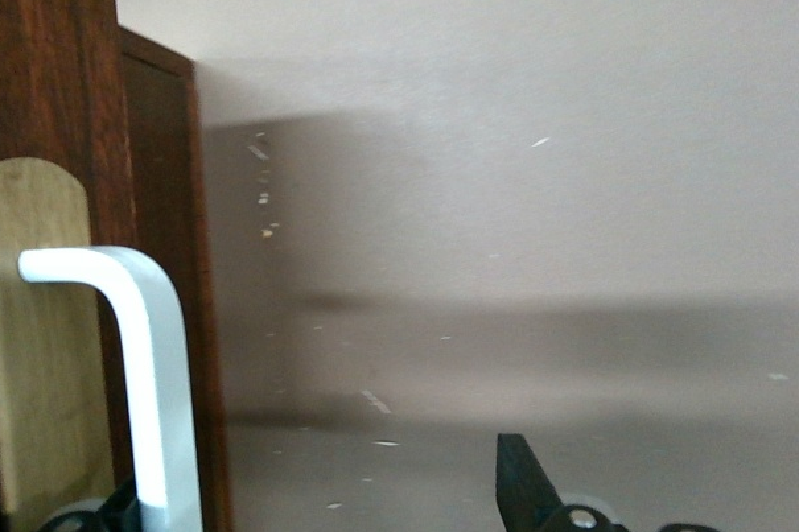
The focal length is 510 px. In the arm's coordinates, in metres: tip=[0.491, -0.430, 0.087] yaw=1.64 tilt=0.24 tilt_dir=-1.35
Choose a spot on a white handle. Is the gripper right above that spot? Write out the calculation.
White handle: pixel (153, 386)
Spot straight below the gripper: (405, 359)
Error right in the picture ≈ -0.024 m
Error up in the picture ≈ 0.042 m (measured parallel to the ground, though from here the point appears below the landing spot)
Picture right, in the arm's axes = (cos(yaw), sin(yaw)) = (cos(1.64), sin(1.64)) = (-0.069, 0.998)
Picture up, in the arm's axes = (-sin(yaw), cos(yaw)) = (-0.998, -0.069)
Move = error right × picture right + error up × picture up = -0.024 × (-0.069, 0.998) + 0.042 × (-0.998, -0.069) = (-0.040, -0.027) m
New position = tip + move = (0.491, -0.430) + (-0.040, -0.027) = (0.451, -0.457) m
Length of the move = √((-0.040)² + (-0.027)²) = 0.048 m
Lined up (within 0.02 m)? 0.048 ≥ 0.02, so no
